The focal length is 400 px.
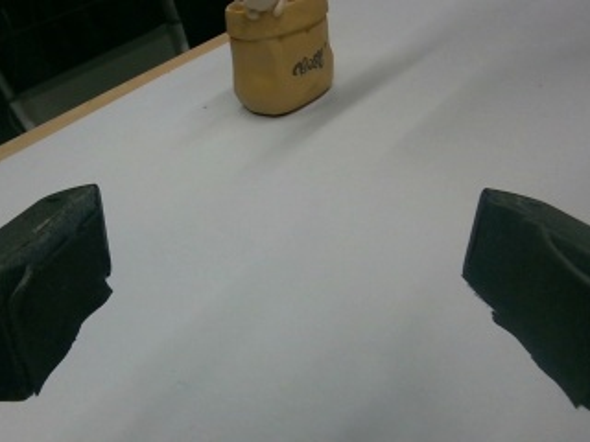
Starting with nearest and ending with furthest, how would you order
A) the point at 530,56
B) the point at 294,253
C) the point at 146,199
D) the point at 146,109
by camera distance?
the point at 294,253, the point at 146,199, the point at 530,56, the point at 146,109

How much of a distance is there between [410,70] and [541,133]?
0.128 metres

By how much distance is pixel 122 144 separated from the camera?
32.9 centimetres

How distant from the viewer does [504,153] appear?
24.1 centimetres

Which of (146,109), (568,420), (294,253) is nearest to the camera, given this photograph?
(568,420)

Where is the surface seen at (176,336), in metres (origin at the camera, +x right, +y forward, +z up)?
(-0.054, 0.176, -0.052)

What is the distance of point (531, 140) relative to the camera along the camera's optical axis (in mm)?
246

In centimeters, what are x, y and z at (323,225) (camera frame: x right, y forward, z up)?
(1.5, 21.7, -0.2)

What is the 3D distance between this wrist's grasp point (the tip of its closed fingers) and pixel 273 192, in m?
0.136

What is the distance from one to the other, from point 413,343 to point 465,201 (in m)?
0.091

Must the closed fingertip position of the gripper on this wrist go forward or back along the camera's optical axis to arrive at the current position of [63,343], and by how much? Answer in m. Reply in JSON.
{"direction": "back", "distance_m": 0.037}

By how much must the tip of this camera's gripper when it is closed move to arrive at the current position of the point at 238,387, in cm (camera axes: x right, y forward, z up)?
(-2.2, 4.2, -6.3)

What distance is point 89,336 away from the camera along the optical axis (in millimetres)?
182

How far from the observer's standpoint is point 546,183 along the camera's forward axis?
21.7 centimetres

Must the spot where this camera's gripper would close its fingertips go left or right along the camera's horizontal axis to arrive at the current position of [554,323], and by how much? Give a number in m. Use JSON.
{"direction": "right", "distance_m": 0.047}

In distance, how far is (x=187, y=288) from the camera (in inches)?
7.78

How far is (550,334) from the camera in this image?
7.7 cm

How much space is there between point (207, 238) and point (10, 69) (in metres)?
1.551

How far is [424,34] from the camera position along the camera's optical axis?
1.316 feet

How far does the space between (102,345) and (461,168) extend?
8.33 inches

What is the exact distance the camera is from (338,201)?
9.07 inches

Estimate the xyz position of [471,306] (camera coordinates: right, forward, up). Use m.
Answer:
(0.071, 0.169, -0.035)

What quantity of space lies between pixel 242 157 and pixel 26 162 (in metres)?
0.208

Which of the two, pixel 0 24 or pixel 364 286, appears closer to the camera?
pixel 364 286

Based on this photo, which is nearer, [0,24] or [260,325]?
[260,325]

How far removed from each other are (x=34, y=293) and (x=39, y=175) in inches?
11.87

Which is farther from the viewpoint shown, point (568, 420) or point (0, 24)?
point (0, 24)
